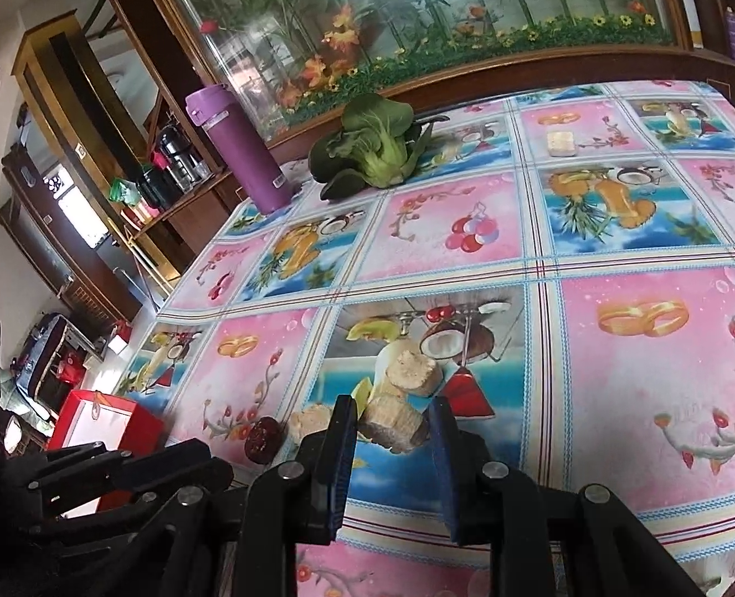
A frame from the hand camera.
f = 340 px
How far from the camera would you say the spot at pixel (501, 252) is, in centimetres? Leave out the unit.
20.8
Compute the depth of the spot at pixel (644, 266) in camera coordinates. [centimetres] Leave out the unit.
14.7
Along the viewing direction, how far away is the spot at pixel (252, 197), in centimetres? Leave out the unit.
47.6
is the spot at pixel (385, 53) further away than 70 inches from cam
no
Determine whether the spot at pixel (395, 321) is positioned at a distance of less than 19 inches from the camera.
yes
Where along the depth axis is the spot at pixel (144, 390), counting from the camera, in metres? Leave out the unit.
0.294
